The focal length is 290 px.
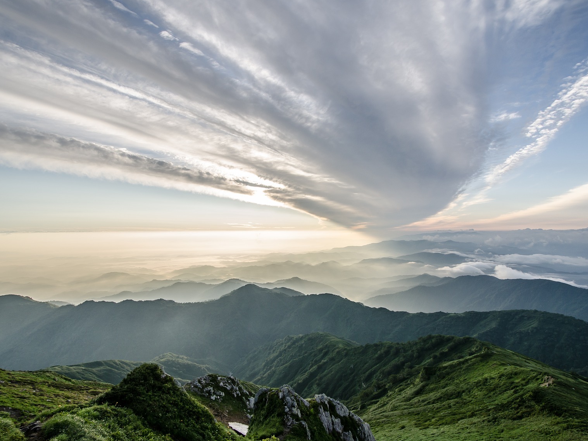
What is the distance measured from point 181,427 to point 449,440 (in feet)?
228

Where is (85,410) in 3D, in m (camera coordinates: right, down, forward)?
(-17.58, 16.40, 23.30)

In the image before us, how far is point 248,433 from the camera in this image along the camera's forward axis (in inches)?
1823

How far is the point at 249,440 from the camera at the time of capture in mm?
38682

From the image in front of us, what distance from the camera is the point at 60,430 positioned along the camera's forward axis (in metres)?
19.6

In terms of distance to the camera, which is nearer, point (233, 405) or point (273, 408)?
point (273, 408)

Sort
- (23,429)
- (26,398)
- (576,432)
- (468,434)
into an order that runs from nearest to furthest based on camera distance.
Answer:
(23,429) < (26,398) < (576,432) < (468,434)

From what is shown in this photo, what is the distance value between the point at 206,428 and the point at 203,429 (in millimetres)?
613

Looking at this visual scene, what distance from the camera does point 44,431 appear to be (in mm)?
19541

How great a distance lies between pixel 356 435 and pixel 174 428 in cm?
3709

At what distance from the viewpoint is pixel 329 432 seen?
155 ft

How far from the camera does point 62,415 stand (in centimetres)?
2147

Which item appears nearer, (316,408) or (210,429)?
(210,429)

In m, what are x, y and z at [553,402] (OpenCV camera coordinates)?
(65.24, 47.14, 71.19)

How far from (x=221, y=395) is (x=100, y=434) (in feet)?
204

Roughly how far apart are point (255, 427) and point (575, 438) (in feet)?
202

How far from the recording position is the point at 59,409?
2419 cm

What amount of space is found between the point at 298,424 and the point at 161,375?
22.4 metres

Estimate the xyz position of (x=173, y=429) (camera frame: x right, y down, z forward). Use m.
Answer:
(-12.05, 21.23, 27.56)

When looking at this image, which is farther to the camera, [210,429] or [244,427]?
[244,427]

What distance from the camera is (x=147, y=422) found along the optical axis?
2683 centimetres

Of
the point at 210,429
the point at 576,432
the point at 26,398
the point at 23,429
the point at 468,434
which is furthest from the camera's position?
the point at 468,434

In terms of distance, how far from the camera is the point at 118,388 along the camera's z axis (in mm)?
30250
